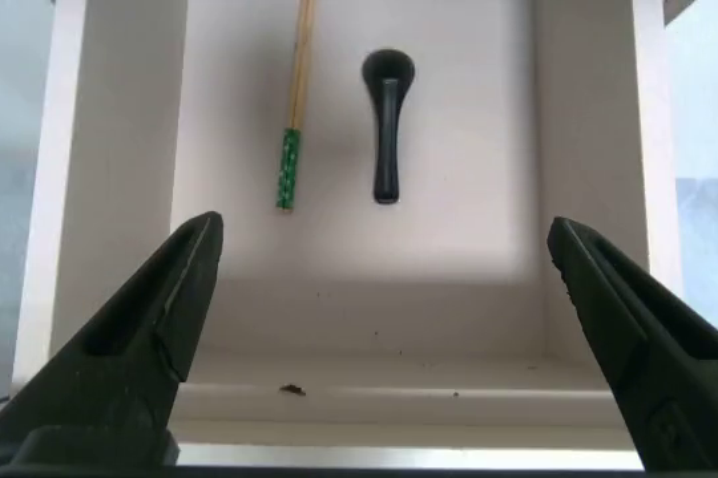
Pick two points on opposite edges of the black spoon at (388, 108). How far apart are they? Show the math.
Actual size ≈ 13.4 cm
Edges: (388, 49), (388, 203)
Size in the image = 203 − 49 = 154 px
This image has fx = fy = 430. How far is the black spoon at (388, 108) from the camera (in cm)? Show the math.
Depth = focal length × actual size ÷ size in the image = 430 × 13.4 ÷ 154 = 37.4 cm
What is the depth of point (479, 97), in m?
0.398
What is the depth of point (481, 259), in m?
0.390
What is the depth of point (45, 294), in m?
0.234
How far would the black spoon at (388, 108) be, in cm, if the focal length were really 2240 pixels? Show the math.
Depth = focal length × actual size ÷ size in the image = 2240 × 13.4 ÷ 154 = 194.9 cm
